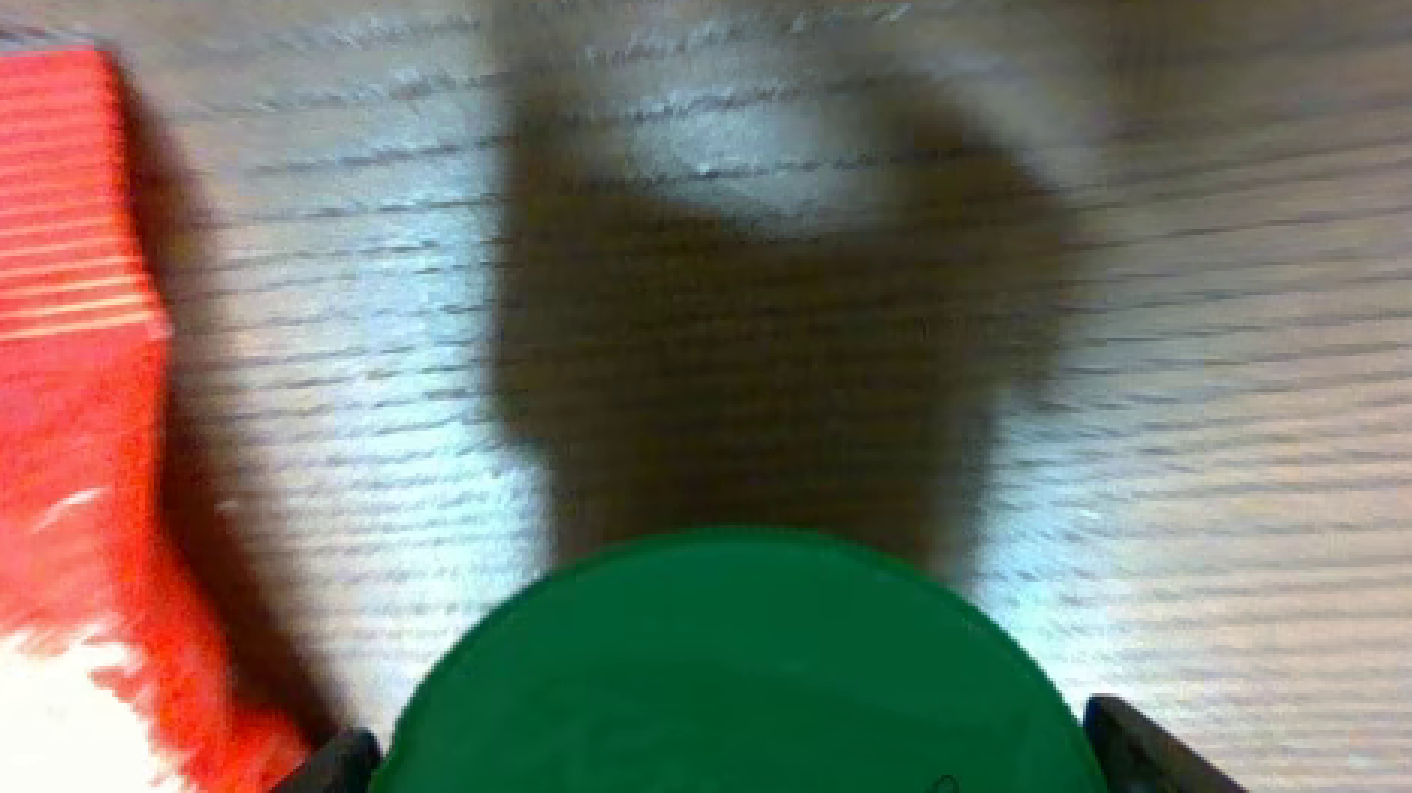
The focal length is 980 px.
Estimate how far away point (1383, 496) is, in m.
0.112
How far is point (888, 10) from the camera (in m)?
0.085
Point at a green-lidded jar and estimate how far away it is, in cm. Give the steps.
Location: (737, 785)
Endpoints: (387, 761), (1093, 761)
Size in pixels = 1093 - 387 = 706 px
Physical size: about 5.6 cm
Depth = focal length * physical size / size in pixels = 980 * 5.6 / 706 = 7.8 cm
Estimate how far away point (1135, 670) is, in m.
0.131
